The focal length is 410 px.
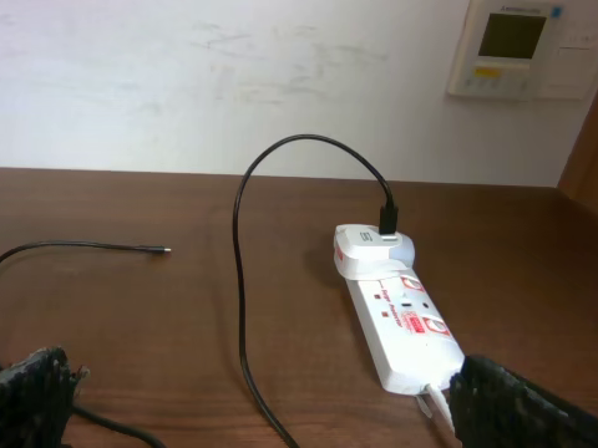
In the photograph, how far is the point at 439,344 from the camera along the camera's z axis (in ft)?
1.065

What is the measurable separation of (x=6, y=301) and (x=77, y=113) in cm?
31.1

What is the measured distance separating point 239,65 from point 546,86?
45.3 centimetres

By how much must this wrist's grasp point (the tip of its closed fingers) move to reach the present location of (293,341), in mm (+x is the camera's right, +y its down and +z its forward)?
(3, 64, 245)

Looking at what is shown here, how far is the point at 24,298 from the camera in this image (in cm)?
34.2

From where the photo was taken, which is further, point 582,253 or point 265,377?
point 582,253

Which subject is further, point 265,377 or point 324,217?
point 324,217

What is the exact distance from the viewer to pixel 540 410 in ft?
0.233

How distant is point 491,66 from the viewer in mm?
593

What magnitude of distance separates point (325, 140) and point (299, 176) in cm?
7.4

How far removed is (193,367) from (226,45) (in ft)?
1.371

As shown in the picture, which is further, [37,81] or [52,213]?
[37,81]

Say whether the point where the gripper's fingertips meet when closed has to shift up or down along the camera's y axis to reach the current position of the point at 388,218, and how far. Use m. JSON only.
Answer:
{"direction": "up", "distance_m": 0.040}

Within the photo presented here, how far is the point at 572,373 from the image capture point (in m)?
0.348

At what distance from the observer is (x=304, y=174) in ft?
2.117

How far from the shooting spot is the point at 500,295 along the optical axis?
1.415ft

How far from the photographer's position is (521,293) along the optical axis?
1.438ft

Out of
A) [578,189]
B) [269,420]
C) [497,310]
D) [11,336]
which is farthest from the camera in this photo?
[578,189]

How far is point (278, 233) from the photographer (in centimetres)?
49.0

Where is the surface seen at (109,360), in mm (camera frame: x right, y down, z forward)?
(-145, 104, 297)

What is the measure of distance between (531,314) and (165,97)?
51.0cm

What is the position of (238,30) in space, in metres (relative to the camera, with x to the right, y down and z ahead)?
(-0.080, -0.255, 0.525)

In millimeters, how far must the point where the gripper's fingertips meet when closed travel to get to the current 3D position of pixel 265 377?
225

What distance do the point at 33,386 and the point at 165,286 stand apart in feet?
1.031

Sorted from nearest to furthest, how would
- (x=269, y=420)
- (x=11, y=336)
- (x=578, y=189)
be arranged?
(x=269, y=420) < (x=11, y=336) < (x=578, y=189)

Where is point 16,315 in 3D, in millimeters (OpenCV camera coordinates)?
(-240, 78, 323)

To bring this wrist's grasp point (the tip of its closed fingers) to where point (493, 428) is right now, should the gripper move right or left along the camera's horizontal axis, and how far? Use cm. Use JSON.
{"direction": "right", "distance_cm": 4.7}
